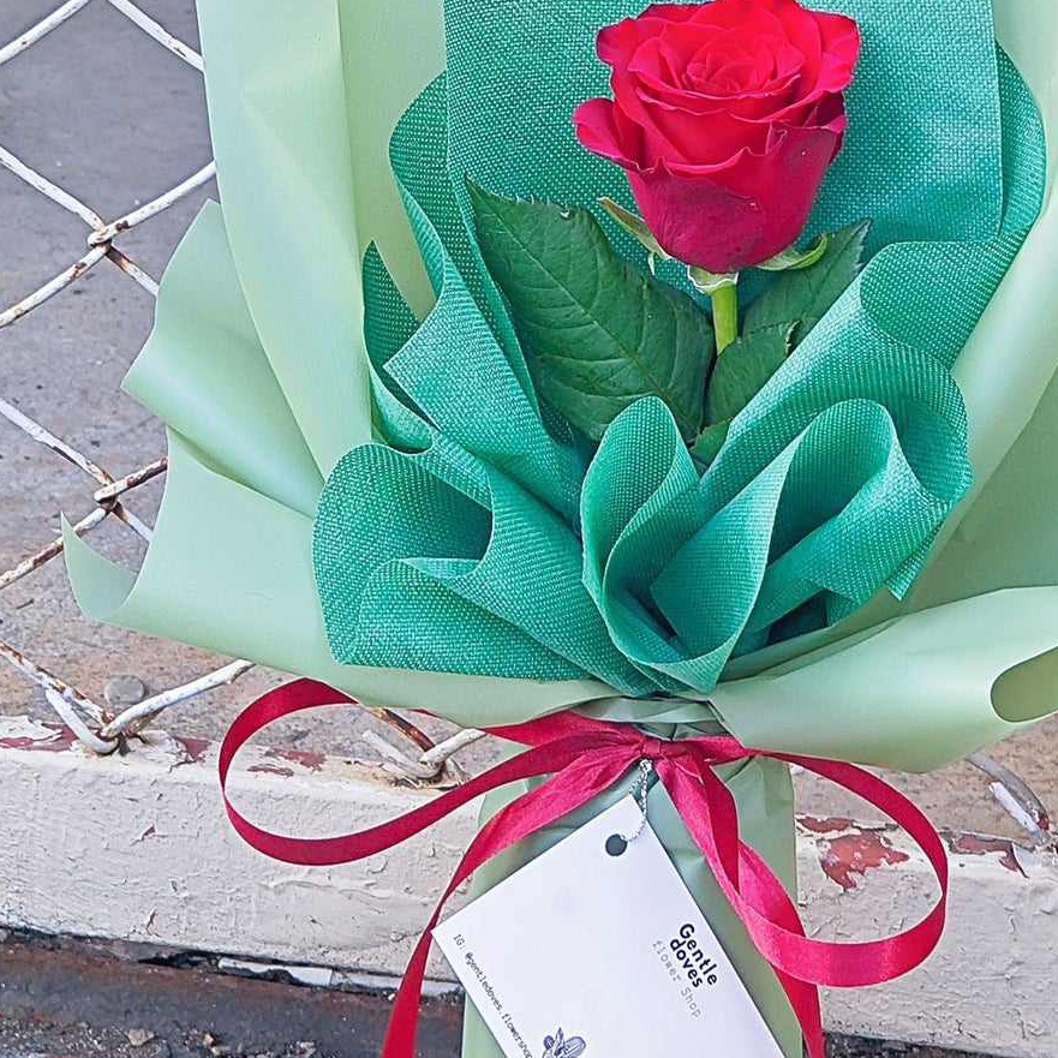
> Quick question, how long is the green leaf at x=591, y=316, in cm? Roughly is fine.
8 cm
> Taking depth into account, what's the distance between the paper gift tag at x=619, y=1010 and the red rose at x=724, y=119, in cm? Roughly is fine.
22 cm
